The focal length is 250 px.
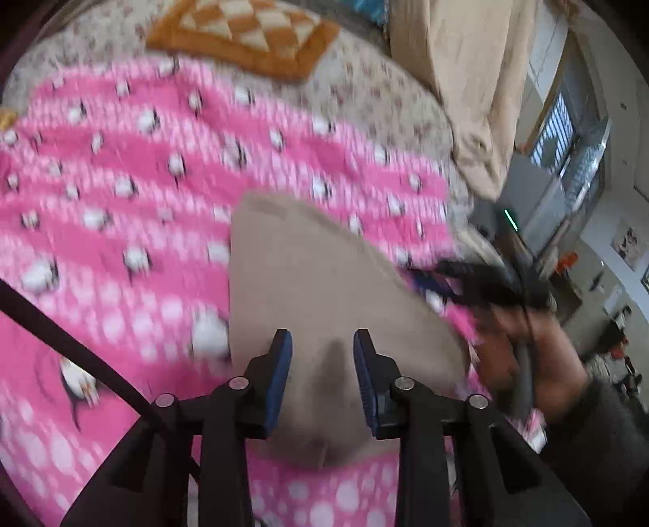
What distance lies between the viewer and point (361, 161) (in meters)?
0.51

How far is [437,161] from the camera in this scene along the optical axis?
63.1 centimetres

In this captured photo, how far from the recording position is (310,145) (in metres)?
0.46

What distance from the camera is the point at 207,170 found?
37.1 cm

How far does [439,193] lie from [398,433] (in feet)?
2.18

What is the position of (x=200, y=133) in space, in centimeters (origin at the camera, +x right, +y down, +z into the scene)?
(-21.9, -24.4, 35.3)

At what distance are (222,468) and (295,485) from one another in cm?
11.4

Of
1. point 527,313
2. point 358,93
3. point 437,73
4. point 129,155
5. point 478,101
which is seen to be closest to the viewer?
point 527,313

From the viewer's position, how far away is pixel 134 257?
20.2 cm

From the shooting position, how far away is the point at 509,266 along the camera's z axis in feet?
0.58

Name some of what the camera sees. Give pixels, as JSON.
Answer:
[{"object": "pink penguin blanket", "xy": [102, 227]}, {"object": "beige garment", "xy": [316, 284]}]

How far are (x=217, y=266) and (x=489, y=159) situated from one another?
93.2cm

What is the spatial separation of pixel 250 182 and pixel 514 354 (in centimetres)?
44.9

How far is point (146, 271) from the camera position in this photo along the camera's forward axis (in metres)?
0.20

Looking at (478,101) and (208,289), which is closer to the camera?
(208,289)

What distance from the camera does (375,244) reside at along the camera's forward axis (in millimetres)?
523

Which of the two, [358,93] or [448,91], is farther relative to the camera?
[448,91]

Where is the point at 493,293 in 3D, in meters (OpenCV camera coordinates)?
(0.144, 0.018, 0.179)
